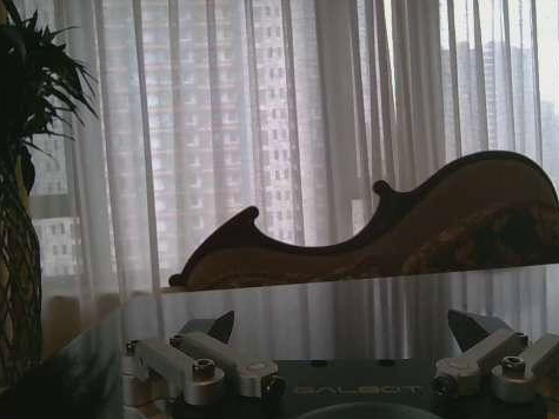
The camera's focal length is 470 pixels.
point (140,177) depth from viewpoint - 2.45 metres
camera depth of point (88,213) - 2.47 metres
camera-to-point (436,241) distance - 1.72 metres
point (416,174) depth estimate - 2.52 metres
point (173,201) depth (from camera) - 2.46 metres
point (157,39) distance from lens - 2.44 metres
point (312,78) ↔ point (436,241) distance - 1.19 metres
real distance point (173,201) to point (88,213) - 0.44 metres
